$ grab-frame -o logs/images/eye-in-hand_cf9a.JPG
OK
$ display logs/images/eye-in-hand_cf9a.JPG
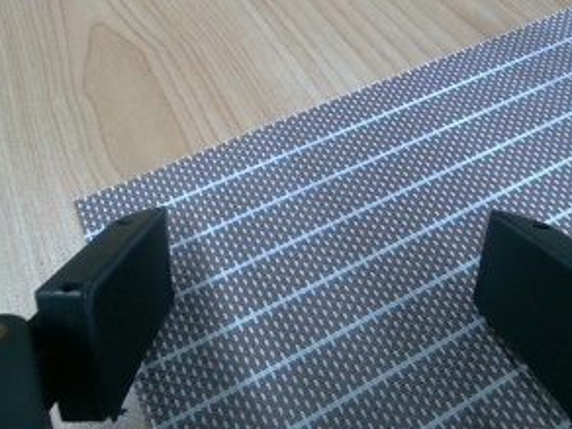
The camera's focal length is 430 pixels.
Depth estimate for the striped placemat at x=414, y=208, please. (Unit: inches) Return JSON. {"estimate_in": 4.5}
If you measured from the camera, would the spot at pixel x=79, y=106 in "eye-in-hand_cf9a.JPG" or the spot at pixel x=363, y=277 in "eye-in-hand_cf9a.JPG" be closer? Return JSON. {"estimate": "spot at pixel x=363, y=277 in \"eye-in-hand_cf9a.JPG\""}
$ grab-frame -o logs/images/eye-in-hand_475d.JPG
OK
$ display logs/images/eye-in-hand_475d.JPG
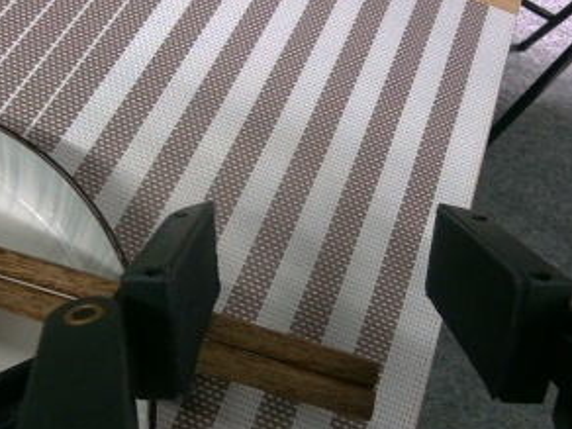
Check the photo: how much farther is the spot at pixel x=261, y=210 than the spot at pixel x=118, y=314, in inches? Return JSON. {"estimate_in": 3.4}
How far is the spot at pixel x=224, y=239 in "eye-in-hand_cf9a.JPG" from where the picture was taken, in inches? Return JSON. {"estimate_in": 4.3}
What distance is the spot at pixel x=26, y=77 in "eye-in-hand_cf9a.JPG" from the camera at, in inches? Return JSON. {"estimate_in": 5.4}
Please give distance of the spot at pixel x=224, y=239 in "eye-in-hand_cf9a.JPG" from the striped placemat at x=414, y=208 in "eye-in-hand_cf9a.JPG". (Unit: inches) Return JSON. {"estimate_in": 2.0}
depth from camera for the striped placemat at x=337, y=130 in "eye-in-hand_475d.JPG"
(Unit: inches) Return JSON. {"estimate_in": 6.7}
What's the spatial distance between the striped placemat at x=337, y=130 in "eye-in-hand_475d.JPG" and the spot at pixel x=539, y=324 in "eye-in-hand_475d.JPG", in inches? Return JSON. {"estimate_in": 4.5}
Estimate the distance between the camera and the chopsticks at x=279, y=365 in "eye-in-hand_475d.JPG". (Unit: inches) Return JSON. {"estimate_in": 3.9}
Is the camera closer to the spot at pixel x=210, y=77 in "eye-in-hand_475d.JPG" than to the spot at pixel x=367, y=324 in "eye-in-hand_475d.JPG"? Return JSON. {"estimate": false}
